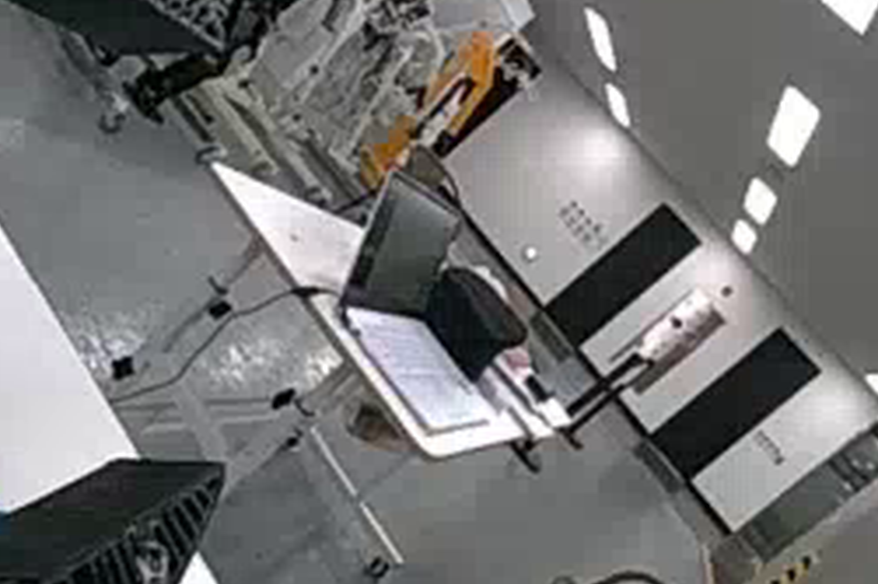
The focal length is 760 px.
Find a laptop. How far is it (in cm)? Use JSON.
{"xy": [418, 222], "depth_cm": 132.0}
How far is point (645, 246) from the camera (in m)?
9.133
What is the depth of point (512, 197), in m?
9.118
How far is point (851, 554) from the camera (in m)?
7.033
